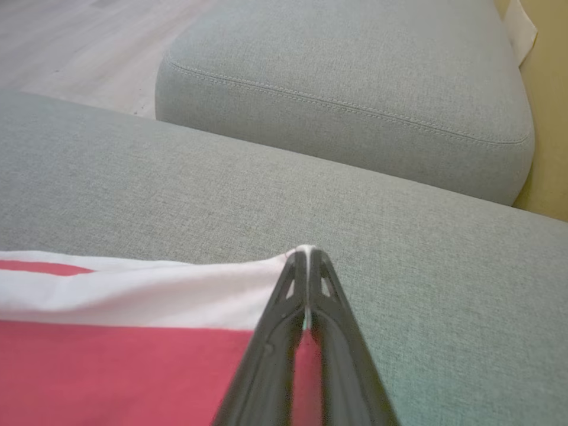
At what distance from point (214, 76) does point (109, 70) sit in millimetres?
912

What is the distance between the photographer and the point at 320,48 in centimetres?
42.3

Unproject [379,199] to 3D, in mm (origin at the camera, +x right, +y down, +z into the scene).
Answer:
(76, -11, 230)

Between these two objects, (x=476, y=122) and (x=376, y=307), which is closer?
(x=376, y=307)

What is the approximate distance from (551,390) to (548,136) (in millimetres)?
415

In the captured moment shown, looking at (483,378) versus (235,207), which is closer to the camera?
(483,378)

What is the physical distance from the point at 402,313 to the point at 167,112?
1.436 ft

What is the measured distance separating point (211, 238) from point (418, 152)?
30.4cm

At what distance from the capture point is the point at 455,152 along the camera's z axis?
14.35 inches

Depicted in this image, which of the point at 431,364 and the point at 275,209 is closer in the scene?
the point at 431,364

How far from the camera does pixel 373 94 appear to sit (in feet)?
1.246

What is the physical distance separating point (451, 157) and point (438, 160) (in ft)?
0.054

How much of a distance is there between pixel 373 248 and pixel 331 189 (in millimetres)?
64

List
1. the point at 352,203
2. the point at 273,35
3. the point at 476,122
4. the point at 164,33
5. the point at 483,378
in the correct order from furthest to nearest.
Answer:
the point at 164,33, the point at 273,35, the point at 476,122, the point at 352,203, the point at 483,378

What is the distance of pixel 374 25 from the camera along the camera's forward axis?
46.8 centimetres

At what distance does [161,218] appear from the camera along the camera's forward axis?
19.9cm

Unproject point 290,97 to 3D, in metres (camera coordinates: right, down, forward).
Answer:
(0.009, -0.150, 0.395)

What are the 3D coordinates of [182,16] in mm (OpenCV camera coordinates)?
(-462, -898, 1413)

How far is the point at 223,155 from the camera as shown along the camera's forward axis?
255 mm

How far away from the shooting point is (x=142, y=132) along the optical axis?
0.890 feet

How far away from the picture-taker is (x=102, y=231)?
0.190m

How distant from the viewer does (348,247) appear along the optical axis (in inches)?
7.48

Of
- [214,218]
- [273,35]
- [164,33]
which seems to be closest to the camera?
[214,218]
